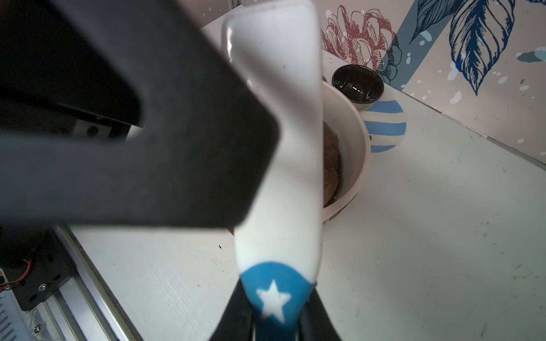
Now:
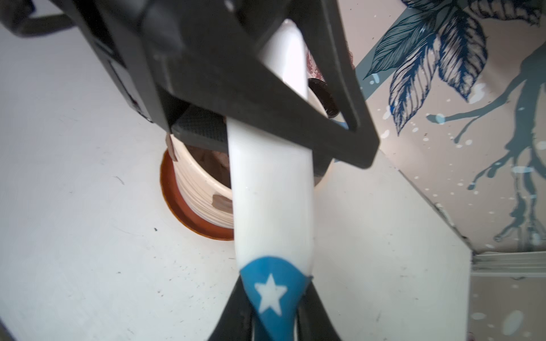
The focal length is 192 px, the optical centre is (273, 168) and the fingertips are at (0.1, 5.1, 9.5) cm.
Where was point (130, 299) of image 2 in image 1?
[209, 307]
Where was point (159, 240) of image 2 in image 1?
[224, 256]
